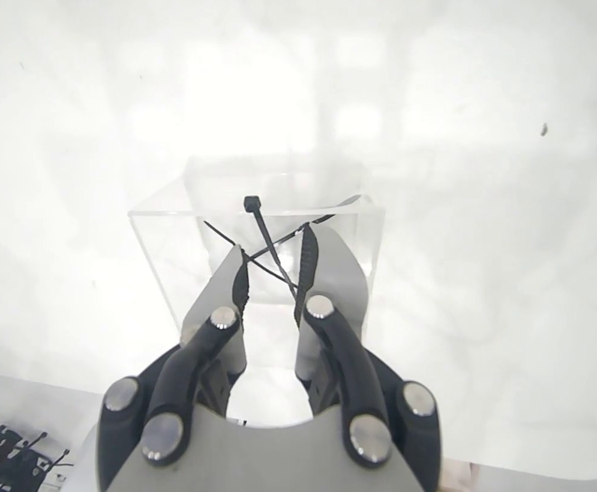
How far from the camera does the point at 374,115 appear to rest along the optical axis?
4.28 inches

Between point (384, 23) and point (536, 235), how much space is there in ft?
0.361

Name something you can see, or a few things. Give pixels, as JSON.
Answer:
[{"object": "small clear box", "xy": [160, 214]}]

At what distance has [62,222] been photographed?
15.4 cm

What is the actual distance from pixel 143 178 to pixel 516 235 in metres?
0.180

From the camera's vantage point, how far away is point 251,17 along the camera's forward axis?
0.094 metres

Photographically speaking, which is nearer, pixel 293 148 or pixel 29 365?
pixel 293 148

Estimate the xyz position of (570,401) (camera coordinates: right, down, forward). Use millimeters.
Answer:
(182, 105, 195)

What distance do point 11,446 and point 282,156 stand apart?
4923mm

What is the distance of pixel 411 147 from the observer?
114 mm

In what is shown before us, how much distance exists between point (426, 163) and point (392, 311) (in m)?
0.088

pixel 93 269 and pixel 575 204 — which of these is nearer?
pixel 575 204

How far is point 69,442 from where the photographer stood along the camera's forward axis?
116.36 inches

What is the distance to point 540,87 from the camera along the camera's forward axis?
100 mm

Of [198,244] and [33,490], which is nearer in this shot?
[198,244]

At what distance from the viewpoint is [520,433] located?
0.736 ft

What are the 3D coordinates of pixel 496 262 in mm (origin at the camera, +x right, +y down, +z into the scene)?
(96, 8, 141)

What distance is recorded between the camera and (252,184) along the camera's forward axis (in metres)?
0.129
